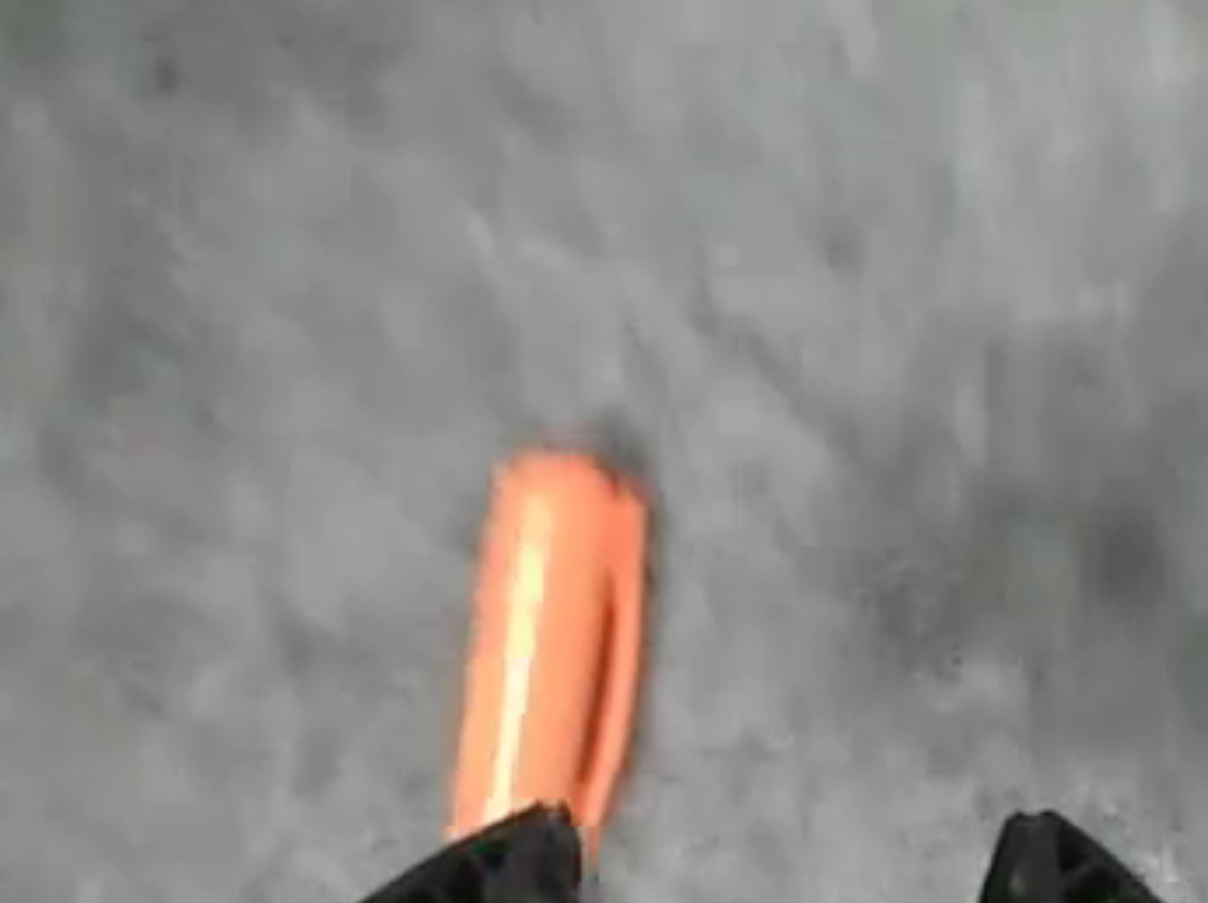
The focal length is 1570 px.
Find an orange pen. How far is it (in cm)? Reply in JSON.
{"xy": [547, 642], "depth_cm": 15.6}
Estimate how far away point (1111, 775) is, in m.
0.161
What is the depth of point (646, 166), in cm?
15.6
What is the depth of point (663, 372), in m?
0.158
